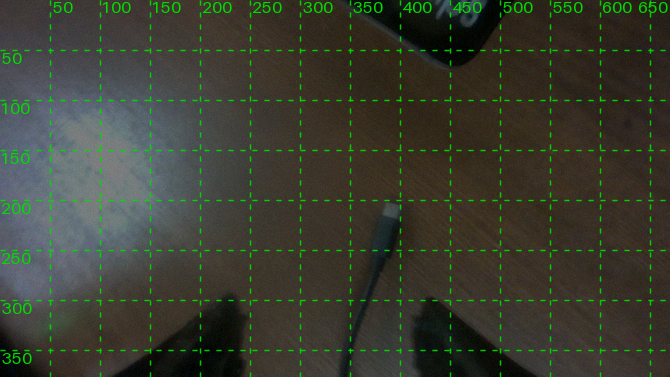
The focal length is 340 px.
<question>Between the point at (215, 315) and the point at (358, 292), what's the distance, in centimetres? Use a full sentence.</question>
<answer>In the real scene, the point at (215, 315) and the point at (358, 292) are separated by 9.7cm, point to point.</answer>
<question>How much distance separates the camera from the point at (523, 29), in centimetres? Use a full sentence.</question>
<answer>The z-distance from the camera to the point at (523, 29) is 14.7cm.</answer>
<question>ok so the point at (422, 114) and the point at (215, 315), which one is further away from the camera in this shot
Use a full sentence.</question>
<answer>As for the point at (422, 114) and the point at (215, 315), the farther away is the point at (422, 114).</answer>
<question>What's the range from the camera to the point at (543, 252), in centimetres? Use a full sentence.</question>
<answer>The camera sees the point at (543, 252) at a depth of 14.6cm.</answer>
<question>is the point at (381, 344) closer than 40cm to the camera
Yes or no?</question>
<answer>Yes.</answer>
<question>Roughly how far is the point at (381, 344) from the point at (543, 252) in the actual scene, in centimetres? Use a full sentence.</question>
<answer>distance from the point at (381, 344) to the point at (543, 252) is roughly 8.4cm</answer>
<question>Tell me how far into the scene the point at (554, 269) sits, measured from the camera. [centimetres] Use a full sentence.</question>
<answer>From where the picture was taken, the point at (554, 269) is about 14.5cm away.</answer>
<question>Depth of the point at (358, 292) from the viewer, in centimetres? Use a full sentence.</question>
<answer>From the lens, the point at (358, 292) is about 16.3cm away.</answer>
